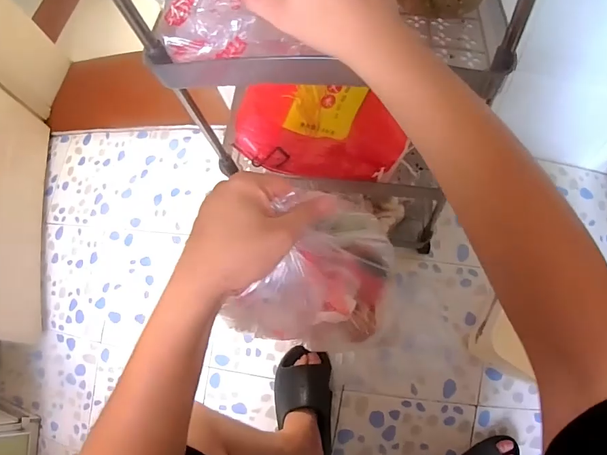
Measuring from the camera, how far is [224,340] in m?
0.890

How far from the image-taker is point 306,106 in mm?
675

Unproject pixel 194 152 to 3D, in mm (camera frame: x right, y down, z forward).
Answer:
(-283, -201, 1073)

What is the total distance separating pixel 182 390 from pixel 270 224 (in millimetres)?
143

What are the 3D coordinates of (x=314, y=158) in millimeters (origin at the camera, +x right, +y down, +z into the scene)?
(18, -106, 640)

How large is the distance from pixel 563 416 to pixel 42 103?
57.49 inches

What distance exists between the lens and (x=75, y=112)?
3.856 ft

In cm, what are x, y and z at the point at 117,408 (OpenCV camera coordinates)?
(-14.0, 13.5, 27.2)

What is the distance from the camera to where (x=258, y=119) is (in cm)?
64.8

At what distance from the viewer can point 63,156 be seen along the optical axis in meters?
1.131

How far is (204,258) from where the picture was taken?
295 mm

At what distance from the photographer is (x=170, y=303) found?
11.33 inches

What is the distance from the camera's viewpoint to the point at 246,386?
86.1 centimetres

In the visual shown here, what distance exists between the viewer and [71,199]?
3.550 feet
